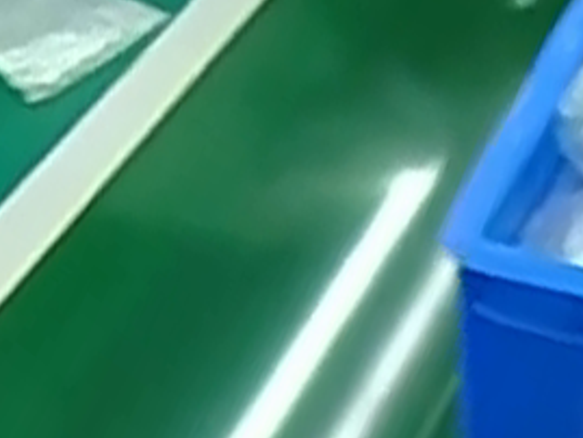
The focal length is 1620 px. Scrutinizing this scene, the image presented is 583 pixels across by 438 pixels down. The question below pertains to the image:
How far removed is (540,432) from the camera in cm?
64.2

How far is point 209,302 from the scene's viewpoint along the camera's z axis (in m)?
1.73

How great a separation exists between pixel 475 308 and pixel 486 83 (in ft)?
2.81

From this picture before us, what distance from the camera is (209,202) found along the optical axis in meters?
1.66

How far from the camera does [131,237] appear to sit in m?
1.71

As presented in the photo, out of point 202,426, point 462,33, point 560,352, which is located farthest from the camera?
point 202,426

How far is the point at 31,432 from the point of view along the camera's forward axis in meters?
1.82

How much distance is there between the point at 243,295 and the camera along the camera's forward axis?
5.619 feet

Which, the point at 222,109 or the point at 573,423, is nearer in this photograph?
the point at 573,423

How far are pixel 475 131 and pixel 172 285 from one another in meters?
0.41

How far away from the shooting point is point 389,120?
1518 mm

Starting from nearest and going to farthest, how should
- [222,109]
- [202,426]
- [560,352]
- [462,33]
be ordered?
[560,352] → [462,33] → [222,109] → [202,426]

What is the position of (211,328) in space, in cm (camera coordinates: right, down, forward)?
(-8.7, 11.8, 174.5)

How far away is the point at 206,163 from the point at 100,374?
30.4 centimetres

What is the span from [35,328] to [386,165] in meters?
0.47

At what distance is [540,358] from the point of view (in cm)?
61.1

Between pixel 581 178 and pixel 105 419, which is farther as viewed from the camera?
pixel 105 419

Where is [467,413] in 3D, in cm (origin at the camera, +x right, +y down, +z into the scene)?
(7.0, 7.8, 65.3)

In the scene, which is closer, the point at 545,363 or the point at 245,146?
the point at 545,363

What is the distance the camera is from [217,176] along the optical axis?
1638 mm

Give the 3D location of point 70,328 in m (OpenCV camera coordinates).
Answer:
(-0.244, 0.121, 1.774)

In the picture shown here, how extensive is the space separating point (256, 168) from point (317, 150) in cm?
7.2

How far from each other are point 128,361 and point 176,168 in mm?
257
